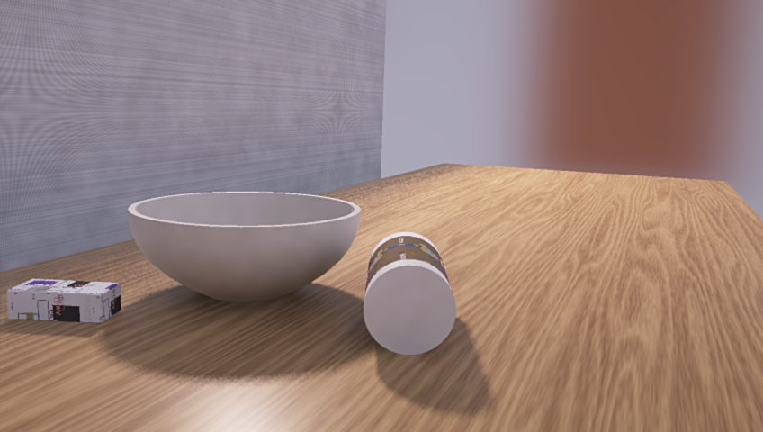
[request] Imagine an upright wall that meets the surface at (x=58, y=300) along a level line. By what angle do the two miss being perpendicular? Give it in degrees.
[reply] About 90°
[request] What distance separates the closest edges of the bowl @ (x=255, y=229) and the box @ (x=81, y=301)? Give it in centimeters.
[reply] About 2.6 centimeters
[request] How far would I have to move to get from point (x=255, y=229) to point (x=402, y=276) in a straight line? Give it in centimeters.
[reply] About 10.6 centimeters
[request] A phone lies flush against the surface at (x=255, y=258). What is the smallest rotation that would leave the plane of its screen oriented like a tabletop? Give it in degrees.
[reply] About 66°
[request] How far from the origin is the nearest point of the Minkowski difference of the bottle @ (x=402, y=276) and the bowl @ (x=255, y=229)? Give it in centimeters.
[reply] About 1.8 centimeters
